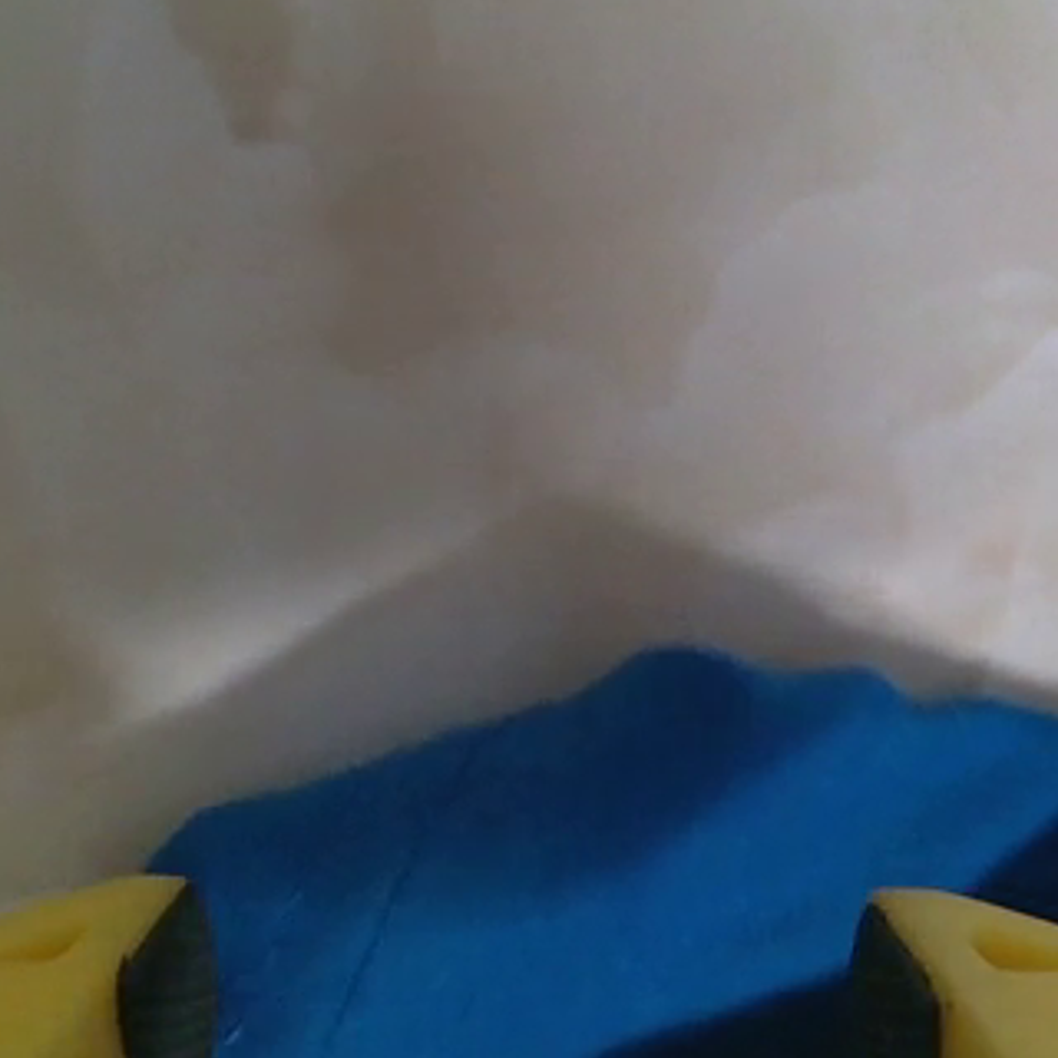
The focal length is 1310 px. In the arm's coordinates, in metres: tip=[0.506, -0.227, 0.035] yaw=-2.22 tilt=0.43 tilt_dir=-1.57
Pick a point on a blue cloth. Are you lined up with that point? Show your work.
Blue cloth: pixel (530, 957)
Where the gripper would land: (483, 875)
Offset right in the image ≈ 0.005 m
Offset up in the image ≈ -0.008 m
Image right, in the arm's axes = (cos(yaw), sin(yaw)) = (cos(-2.22), sin(-2.22)) = (-0.605, -0.797)
Image up, in the arm's axes = (-sin(yaw), cos(yaw)) = (0.797, -0.605)
Move = offset right * image right + offset up * image up = 0.005 * (-0.605, -0.797) + (-0.008) * (0.797, -0.605) = (-0.009, 0.001) m
Target = tip + move = (0.506, -0.227) + (-0.009, 0.001) = (0.497, -0.226) m
Length of the move = sqrt((-0.009)^2 + 0.001^2) = 0.009 m
Lined up (within 0.02 m)? 0.009 < 0.02, so yes
